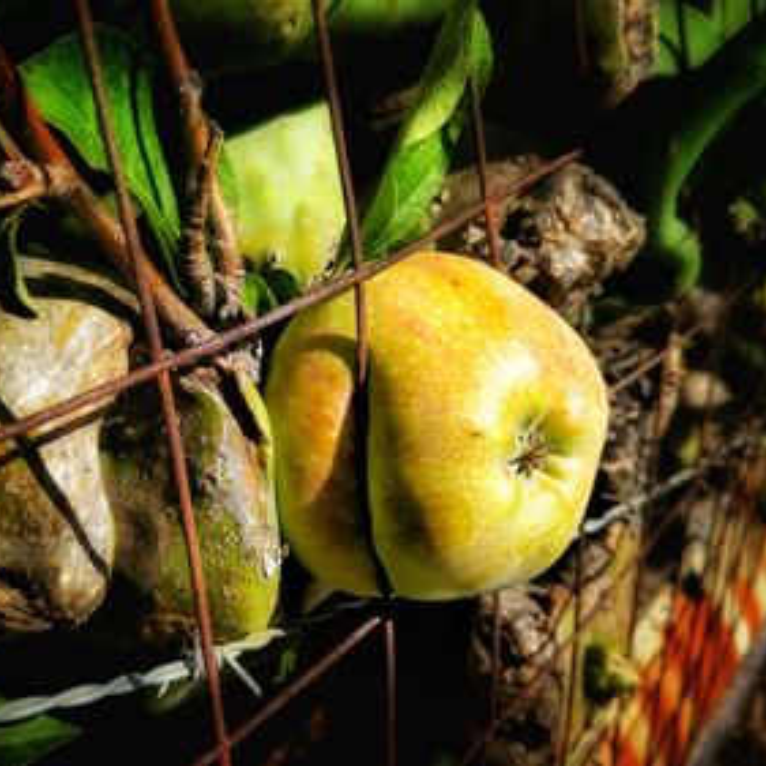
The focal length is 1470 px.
The ripe apple at pixel [434, 434] width? Report lengths in mm. Answer: 79
Estimate how far from the lens the ripe apple at pixel [434, 434] is. Report lengths in mm. Answer: 321
